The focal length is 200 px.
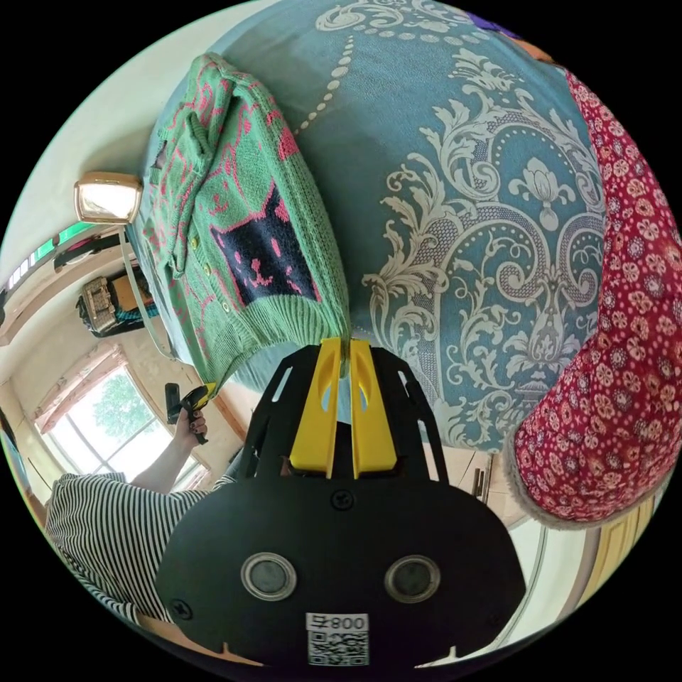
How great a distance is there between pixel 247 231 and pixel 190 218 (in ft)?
0.787

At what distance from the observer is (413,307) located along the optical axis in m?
0.211

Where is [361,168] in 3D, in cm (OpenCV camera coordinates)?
(1.8, -18.2, 15.6)

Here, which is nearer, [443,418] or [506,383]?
[506,383]

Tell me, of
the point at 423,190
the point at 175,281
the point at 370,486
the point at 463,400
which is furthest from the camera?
the point at 175,281

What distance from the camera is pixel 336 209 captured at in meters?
0.194

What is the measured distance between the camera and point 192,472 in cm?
280.7

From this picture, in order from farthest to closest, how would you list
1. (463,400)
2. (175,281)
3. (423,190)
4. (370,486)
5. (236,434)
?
(236,434), (175,281), (463,400), (423,190), (370,486)

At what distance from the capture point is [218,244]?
29.3cm

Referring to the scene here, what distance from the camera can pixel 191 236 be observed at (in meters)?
0.333

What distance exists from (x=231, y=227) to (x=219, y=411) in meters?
4.138

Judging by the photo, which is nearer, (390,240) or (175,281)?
(390,240)

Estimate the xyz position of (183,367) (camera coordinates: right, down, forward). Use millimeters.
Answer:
(-2717, 370, 2714)

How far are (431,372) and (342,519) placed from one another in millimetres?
225

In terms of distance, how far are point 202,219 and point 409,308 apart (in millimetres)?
413

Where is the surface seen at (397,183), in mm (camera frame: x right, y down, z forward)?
(52, -157, 151)

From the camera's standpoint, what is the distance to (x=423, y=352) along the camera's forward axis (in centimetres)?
22.9

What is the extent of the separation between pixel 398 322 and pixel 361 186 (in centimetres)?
15.7

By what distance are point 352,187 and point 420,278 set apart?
4.86 inches

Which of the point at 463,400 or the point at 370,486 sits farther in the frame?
the point at 463,400

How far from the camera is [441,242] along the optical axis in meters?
0.163

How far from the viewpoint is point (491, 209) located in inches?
4.81

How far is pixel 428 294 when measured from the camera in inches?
7.67
